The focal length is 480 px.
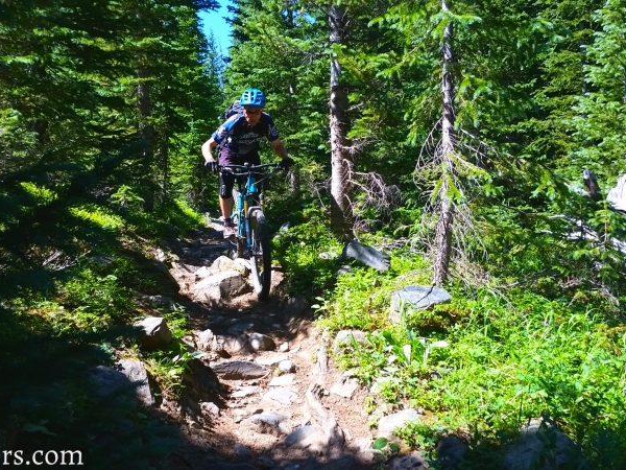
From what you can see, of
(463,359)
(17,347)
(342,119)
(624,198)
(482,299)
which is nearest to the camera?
(17,347)

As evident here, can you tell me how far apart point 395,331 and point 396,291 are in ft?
2.29

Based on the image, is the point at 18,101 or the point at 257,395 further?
the point at 18,101

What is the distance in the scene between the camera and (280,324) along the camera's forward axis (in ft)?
23.1

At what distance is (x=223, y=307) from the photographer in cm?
769

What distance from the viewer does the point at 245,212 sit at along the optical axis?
762 centimetres

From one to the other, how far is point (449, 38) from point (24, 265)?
5245 millimetres

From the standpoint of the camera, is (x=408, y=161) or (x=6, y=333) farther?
(x=408, y=161)

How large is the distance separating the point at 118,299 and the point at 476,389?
12.9 feet

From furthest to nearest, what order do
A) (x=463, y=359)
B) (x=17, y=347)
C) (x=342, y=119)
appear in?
(x=342, y=119) → (x=463, y=359) → (x=17, y=347)

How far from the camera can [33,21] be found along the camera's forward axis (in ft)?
17.0

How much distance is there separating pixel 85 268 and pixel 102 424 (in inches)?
128

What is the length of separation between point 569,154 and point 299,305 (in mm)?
8717

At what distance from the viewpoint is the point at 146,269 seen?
7.43 meters

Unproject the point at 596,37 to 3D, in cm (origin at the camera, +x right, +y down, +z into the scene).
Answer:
(824, -576, 1441)

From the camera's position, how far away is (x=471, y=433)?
3858 millimetres

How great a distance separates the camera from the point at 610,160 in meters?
11.9

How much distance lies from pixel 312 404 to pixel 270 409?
0.48 meters

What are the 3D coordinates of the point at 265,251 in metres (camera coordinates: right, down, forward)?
(-0.70, 0.24, 7.09)

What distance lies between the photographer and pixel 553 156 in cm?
1664

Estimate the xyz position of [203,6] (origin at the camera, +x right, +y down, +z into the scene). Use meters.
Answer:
(-3.59, -7.49, 15.79)

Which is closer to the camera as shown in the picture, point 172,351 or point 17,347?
point 17,347

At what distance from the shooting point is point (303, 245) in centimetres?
976
